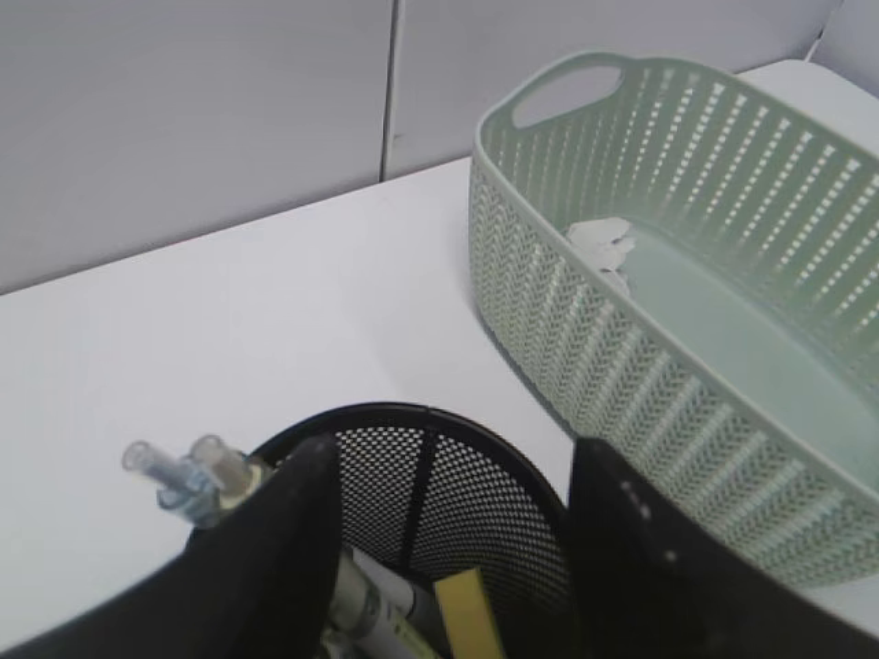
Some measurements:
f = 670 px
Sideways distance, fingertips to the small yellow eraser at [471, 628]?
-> right: 0.6 cm
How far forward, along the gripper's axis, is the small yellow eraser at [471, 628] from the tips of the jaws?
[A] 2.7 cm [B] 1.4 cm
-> [A] 2.7 cm
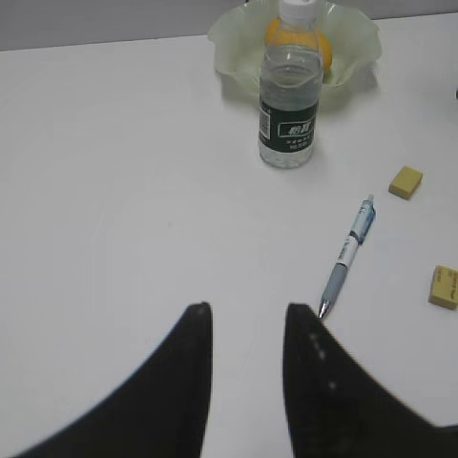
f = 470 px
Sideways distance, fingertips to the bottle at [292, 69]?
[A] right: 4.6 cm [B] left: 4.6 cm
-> [A] right: 4.6 cm
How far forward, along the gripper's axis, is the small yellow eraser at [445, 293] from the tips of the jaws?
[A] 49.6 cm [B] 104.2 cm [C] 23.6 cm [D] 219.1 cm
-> [C] 23.6 cm
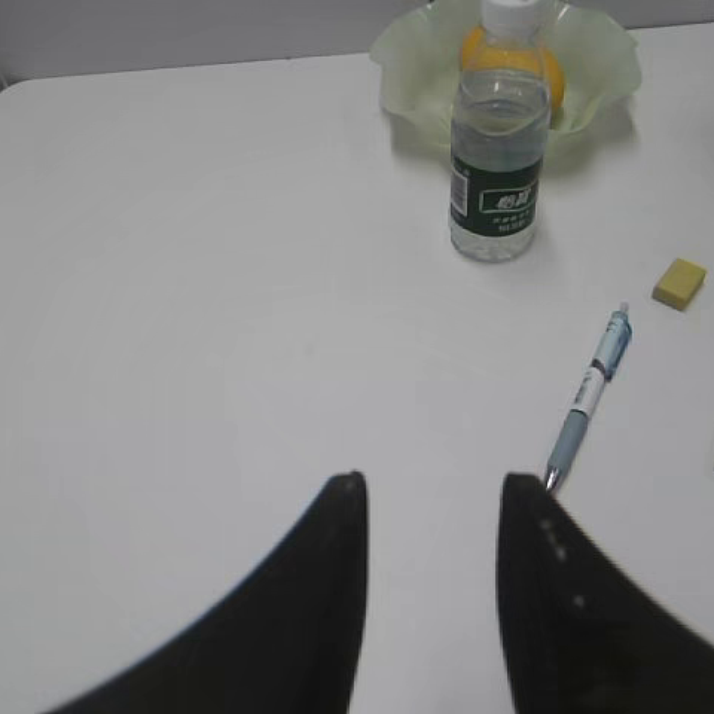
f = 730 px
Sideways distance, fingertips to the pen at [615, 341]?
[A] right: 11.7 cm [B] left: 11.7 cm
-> [A] right: 11.7 cm
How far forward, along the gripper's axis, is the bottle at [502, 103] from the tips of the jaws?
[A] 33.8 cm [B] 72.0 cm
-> [A] 33.8 cm
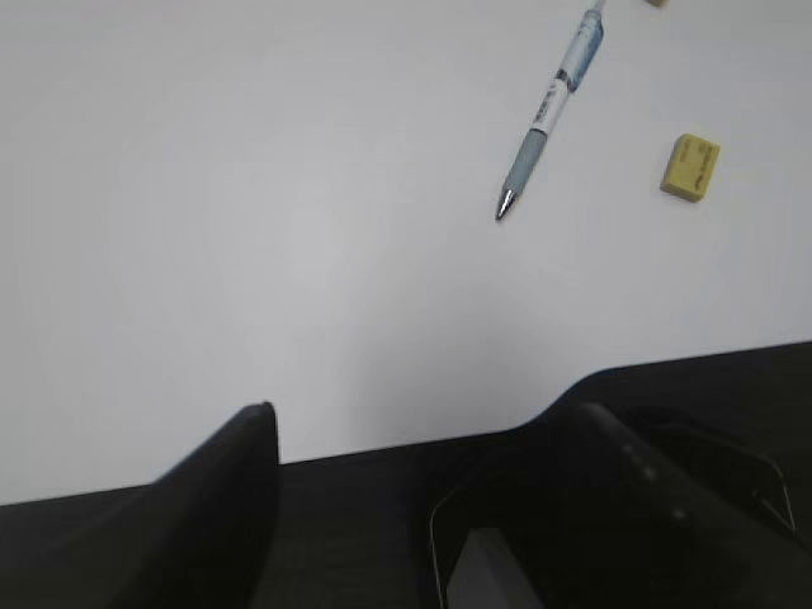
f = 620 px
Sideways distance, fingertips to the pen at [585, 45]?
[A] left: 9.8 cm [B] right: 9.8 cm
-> [B] right: 9.8 cm
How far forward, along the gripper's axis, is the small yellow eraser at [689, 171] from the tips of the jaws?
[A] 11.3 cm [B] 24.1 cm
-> [B] 24.1 cm
